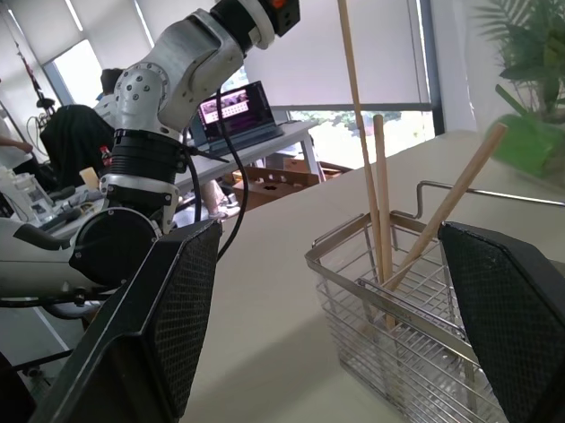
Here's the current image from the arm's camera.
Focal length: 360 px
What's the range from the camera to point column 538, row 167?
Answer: roughly 51.1 cm
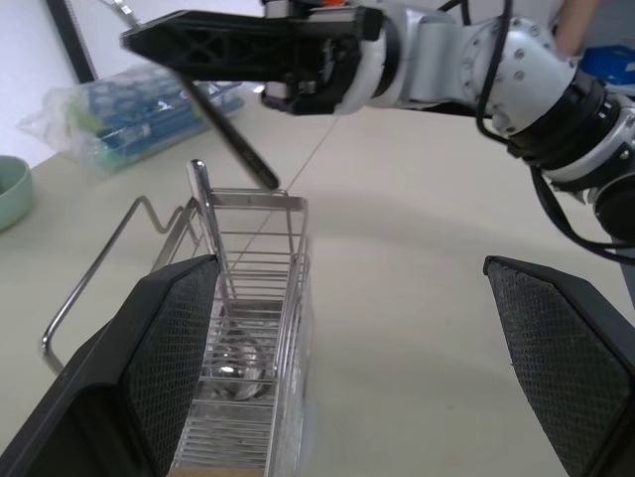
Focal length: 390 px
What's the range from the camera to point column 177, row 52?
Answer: roughly 16.4 cm
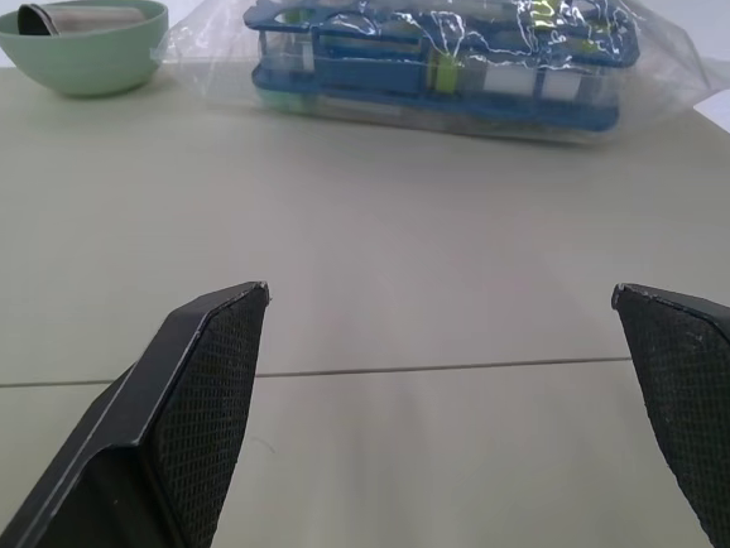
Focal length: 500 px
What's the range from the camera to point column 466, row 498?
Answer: roughly 16.0 cm
